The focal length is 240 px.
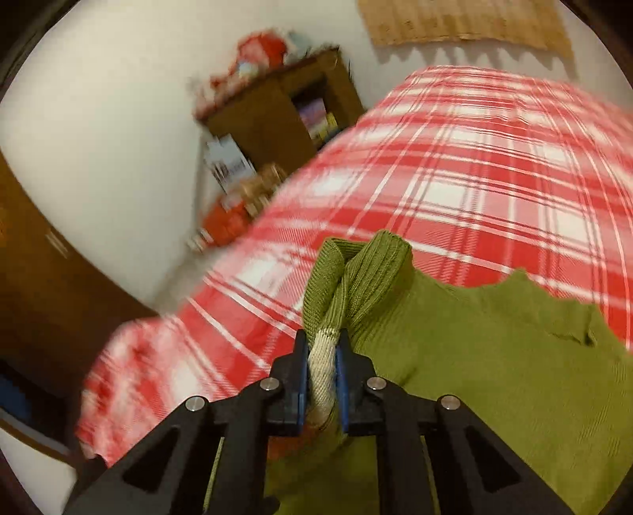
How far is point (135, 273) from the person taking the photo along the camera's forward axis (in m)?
1.291

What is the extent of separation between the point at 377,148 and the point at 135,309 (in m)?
1.589

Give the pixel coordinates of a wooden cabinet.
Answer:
[277,115]

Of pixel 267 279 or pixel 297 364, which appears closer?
pixel 297 364

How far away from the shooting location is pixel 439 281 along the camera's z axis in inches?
6.83

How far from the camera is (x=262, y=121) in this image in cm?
115.7

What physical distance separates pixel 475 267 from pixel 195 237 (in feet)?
5.612

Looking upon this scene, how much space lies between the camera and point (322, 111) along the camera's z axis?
151.2 centimetres

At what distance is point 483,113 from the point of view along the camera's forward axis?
0.300 m

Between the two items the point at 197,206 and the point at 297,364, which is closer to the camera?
the point at 297,364

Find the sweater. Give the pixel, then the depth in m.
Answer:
(495, 376), 0.107 m

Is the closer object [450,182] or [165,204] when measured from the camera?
[450,182]

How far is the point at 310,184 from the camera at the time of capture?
0.339m

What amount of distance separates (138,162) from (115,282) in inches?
30.55

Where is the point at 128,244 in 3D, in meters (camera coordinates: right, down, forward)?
(-1.219, -0.183, 1.206)

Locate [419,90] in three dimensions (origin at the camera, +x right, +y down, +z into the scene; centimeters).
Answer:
(26.9, -48.1, 46.8)

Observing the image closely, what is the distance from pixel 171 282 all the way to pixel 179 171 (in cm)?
78.1

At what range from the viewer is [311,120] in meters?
1.472

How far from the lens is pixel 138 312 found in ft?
4.018
